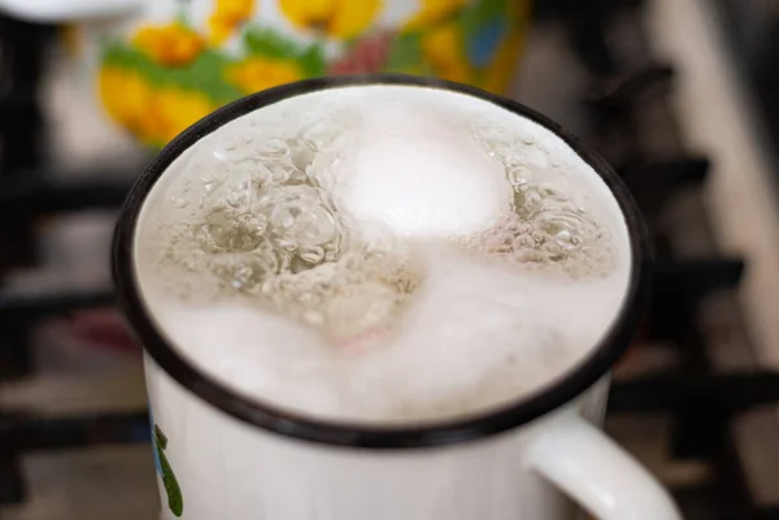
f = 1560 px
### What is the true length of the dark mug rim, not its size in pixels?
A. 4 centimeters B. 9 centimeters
B

